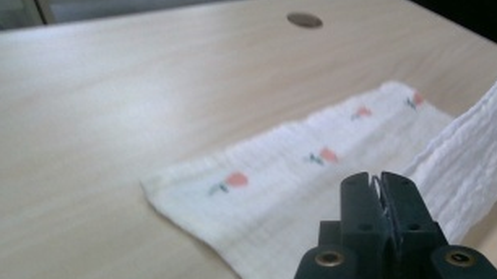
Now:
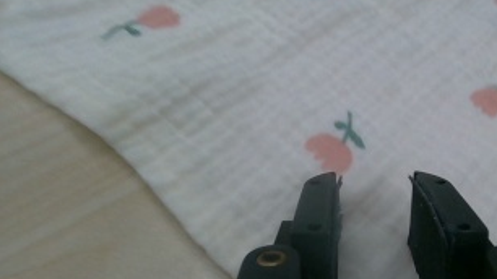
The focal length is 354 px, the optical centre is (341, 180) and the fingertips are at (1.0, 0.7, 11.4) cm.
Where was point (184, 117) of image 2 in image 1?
[256, 238]
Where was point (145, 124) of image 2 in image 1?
[235, 242]
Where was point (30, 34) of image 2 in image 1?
[173, 193]
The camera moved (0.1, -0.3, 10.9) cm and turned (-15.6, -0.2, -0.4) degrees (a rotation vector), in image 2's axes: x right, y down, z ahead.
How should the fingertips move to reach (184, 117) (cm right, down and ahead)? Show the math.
In image 1: (256, 238)
Lens distortion: small
Without the rotation = (256, 238) rotated by (15.6, 0.2, 0.4) degrees = (258, 140)
Shift in x = 258 - 184 = 74 px
Pixels from centre = 258 - 341 = -83 px
Depth = (focal length * move right - pixels from centre * move ahead) / shift = (354 * 0.1 - (-83) * 10.9) / 74 = (35.4 - (-904.7)) / 74 = 940.1 / 74 = 12.7 cm
Right of the camera = (x - centre x) * depth / focal length = (184 - 341) * 12.7 / 354 = -5.6 cm
Down from the camera = (y - centre y) * depth / focal length = (117 - 180) * 12.7 / 354 = -2.3 cm
Offset = (right, down, depth) - fingertips = (-5.6, -2.3, 12.7) - (1.0, 0.7, 11.4) = (-6.6, -3.0, 1.3) cm
Between the fingers? no
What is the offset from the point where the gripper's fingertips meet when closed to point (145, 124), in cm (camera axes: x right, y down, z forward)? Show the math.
In image 1: (235, 242)
Lens distortion: small
Without the rotation = (235, 242) rotated by (15.6, 0.2, 0.4) degrees = (237, 144)
Shift in x = 237 - 145 = 92 px
Pixels from centre = 237 - 341 = -104 px
Depth = (focal length * move right - pixels from centre * move ahead) / shift = (354 * 0.1 - (-104) * 10.9) / 92 = (35.4 - (-1133.6)) / 92 = 1169 / 92 = 12.7 cm
Right of the camera = (x - centre x) * depth / focal length = (145 - 341) * 12.7 / 354 = -7.0 cm
Down from the camera = (y - centre y) * depth / focal length = (124 - 180) * 12.7 / 354 = -2.0 cm
Offset = (right, down, depth) - fingertips = (-7.0, -2.0, 12.7) - (1.0, 0.7, 11.4) = (-8.0, -2.7, 1.3) cm
Between the fingers? no
